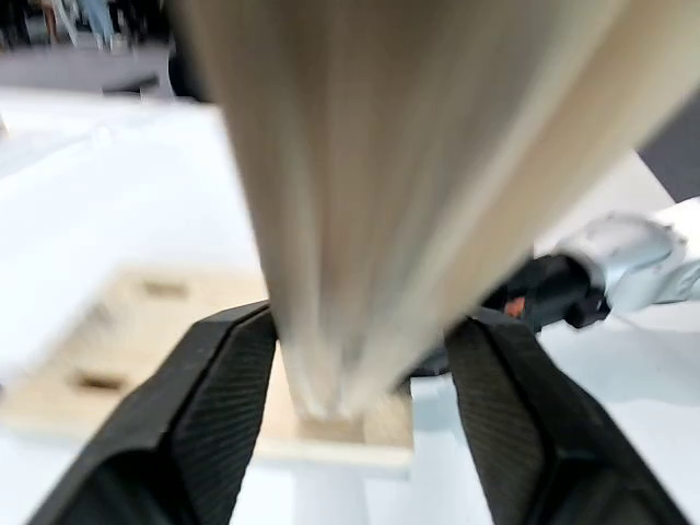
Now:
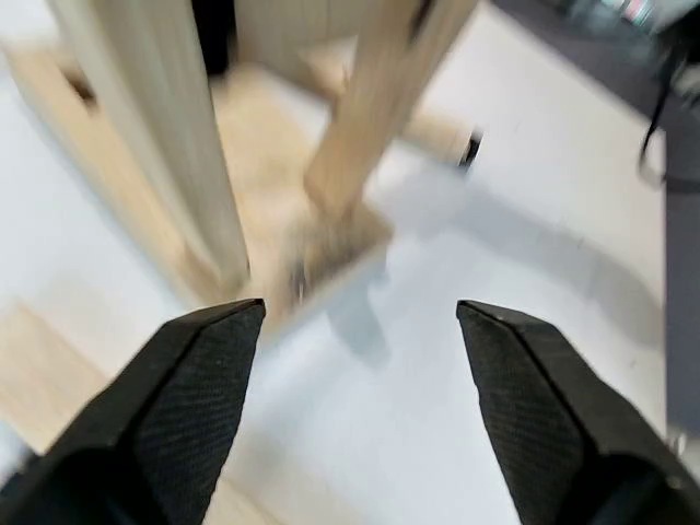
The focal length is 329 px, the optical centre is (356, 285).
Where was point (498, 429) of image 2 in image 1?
on the gripper
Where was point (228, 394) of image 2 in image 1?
on the gripper
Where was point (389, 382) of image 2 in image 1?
out of view
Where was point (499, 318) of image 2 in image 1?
on the gripper
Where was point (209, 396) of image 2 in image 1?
on the gripper
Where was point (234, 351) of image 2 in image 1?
on the gripper
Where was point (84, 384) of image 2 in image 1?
out of view
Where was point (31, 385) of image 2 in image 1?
out of view
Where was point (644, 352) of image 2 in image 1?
out of view
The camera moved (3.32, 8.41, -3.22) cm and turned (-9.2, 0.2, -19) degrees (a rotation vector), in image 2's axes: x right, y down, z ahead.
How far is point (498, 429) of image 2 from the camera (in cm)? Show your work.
Match in image 1: it moves with the camera, so can't triangulate
Depth by eye ≈ 7.6 cm
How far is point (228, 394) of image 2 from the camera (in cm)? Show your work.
Match in image 1: it moves with the camera, so can't triangulate
Depth by eye ≈ 7.8 cm
